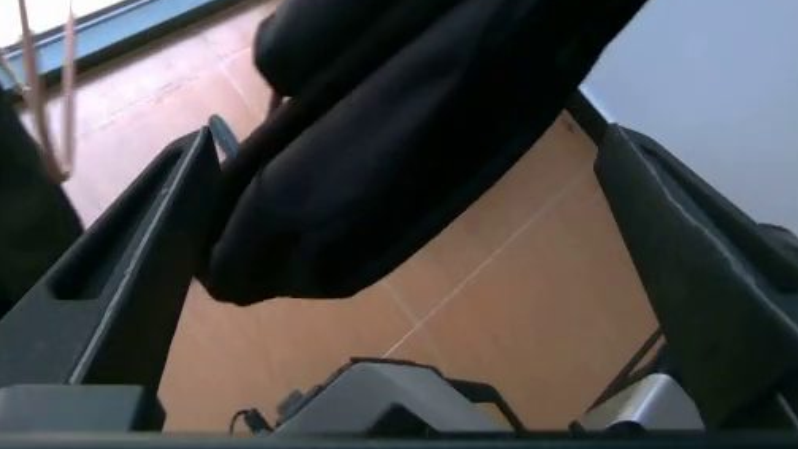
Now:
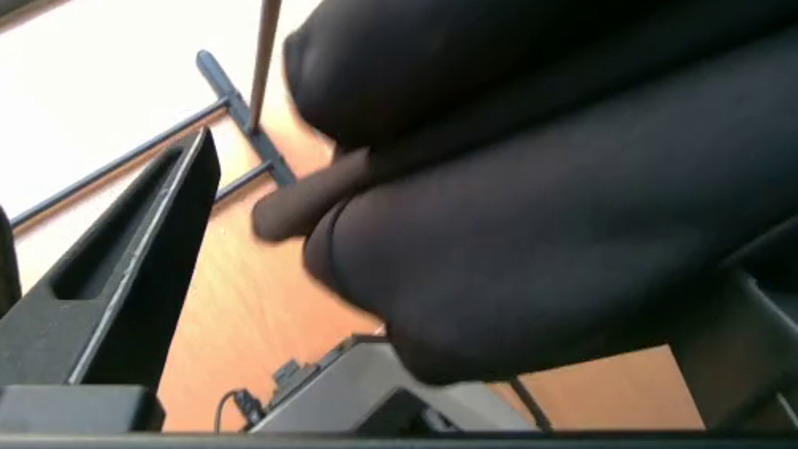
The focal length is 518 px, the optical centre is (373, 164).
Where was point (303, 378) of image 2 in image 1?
[308, 396]
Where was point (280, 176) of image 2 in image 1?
hidden
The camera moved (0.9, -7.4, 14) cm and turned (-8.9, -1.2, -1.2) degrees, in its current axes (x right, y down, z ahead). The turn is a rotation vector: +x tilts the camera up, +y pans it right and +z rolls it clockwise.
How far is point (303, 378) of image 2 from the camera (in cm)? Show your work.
Match in image 1: (308, 396)
Lens distortion: small
Without the rotation = (308, 396) rotated by (8.9, 1.2, 1.2) degrees = (318, 303)
Disparity in y = 303 − 378 = -75 px
Pixels from centre = 303 − 164 = 139 px
Depth = (focal length × move down − pixels from centre × move ahead) ÷ disparity = (518 × (-7.4) − 139 × 14) ÷ (-75) = (-3833.2 − 1946) ÷ (-75) = -5779.2 ÷ (-75) = 77.1 cm
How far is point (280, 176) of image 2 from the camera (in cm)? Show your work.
Match in image 1: hidden, so can't triangulate
Depth by eye ≈ 109.8 cm
